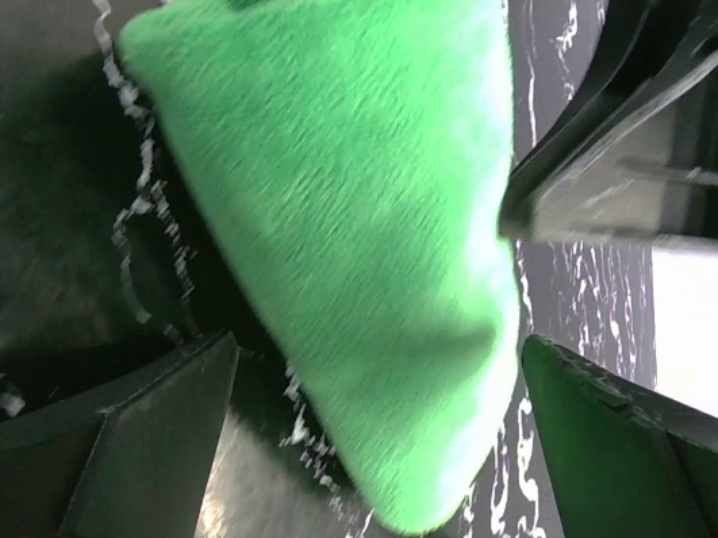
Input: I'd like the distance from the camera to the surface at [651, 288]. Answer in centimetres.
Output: 60.2 cm
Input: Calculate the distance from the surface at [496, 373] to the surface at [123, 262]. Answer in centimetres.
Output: 11.4 cm
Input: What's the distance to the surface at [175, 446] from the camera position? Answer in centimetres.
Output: 10.8 cm
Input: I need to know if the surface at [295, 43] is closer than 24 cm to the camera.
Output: yes
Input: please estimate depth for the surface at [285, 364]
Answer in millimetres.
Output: 175 mm
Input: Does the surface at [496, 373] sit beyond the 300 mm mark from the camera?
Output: no
